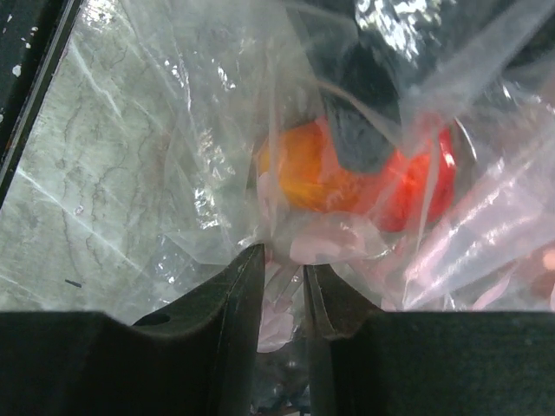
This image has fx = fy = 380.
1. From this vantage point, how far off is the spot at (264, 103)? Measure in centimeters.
16.2
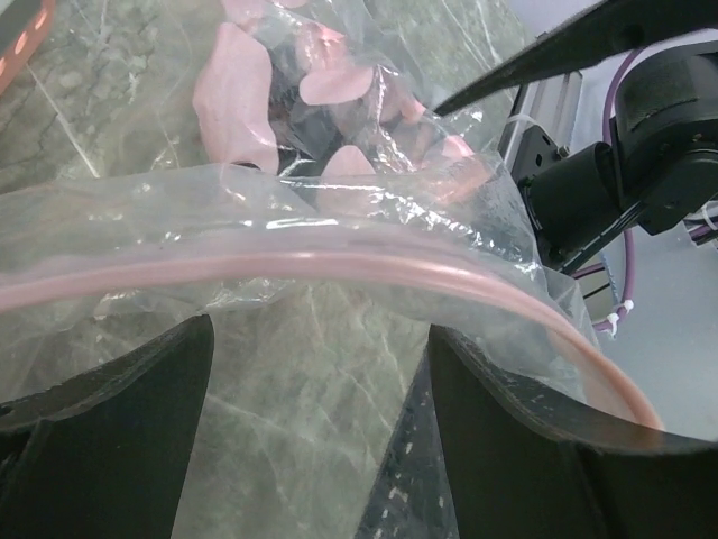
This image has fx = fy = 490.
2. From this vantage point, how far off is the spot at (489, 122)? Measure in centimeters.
39.8
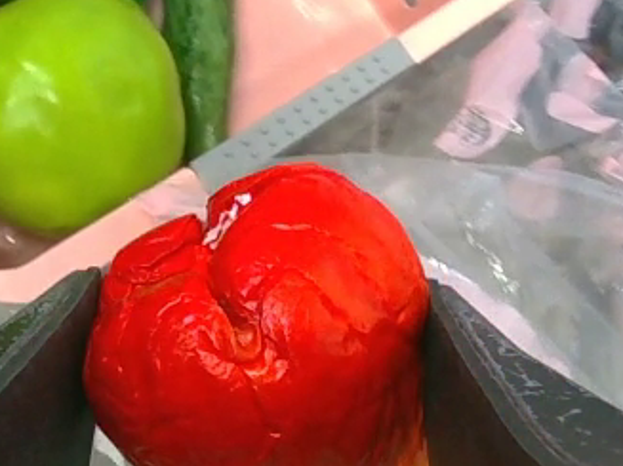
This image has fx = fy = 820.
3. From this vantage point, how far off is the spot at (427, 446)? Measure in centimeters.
13.3
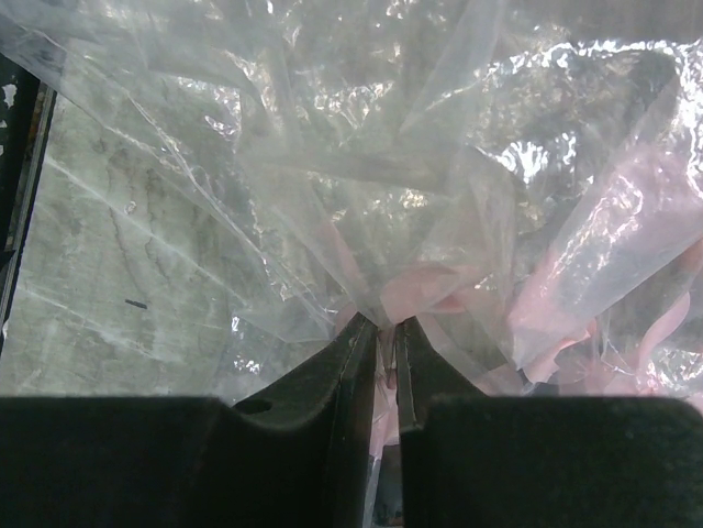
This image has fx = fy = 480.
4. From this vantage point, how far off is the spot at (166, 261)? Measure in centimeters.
16.1
